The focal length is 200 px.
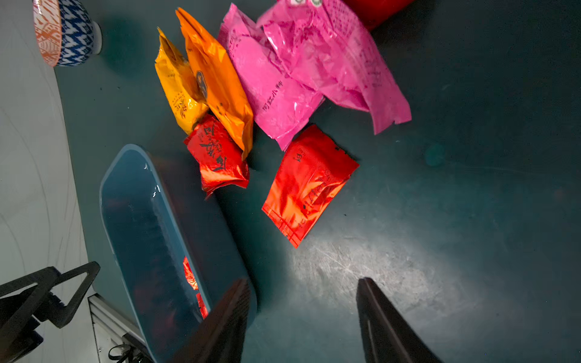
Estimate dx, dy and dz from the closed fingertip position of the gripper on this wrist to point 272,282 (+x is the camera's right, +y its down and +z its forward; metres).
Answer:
(-0.022, 0.058, 0.137)

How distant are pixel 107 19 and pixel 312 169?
44.9cm

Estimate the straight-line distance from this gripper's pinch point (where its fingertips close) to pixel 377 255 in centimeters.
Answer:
10.6

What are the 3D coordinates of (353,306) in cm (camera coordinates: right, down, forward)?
(5.7, 10.9, 18.8)

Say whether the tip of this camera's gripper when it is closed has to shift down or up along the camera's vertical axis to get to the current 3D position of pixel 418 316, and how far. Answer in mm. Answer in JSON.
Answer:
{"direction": "down", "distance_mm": 51}

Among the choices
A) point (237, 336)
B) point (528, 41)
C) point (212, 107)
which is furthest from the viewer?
point (212, 107)

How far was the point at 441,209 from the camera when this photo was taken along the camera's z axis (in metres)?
0.147

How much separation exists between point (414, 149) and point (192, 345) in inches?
6.54

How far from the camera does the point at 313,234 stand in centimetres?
20.0

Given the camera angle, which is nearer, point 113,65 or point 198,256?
point 198,256

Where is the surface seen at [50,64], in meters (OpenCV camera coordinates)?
(-0.384, -0.172, 0.324)

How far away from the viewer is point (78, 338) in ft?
1.850

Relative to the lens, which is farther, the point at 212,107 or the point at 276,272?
the point at 276,272

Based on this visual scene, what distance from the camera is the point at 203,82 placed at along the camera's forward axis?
0.605ft

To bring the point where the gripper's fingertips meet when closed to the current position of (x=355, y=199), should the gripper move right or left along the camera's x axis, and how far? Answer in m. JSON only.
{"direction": "right", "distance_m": 0.055}

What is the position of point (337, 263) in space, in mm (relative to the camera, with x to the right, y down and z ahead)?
(43, 73, 191)

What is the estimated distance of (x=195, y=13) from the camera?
24.5 centimetres

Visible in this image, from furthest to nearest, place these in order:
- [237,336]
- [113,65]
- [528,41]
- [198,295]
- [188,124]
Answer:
[113,65]
[198,295]
[188,124]
[528,41]
[237,336]

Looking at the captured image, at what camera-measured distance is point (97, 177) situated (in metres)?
0.436

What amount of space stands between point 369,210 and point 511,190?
0.087 meters

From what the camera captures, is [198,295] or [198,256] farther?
[198,295]

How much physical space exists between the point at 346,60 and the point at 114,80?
0.427 m

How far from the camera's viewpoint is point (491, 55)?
12.6cm

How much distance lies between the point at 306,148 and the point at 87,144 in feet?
1.762

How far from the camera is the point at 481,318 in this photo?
143mm

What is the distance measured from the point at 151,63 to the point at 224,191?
0.218 meters

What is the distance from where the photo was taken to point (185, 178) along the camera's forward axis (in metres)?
0.227
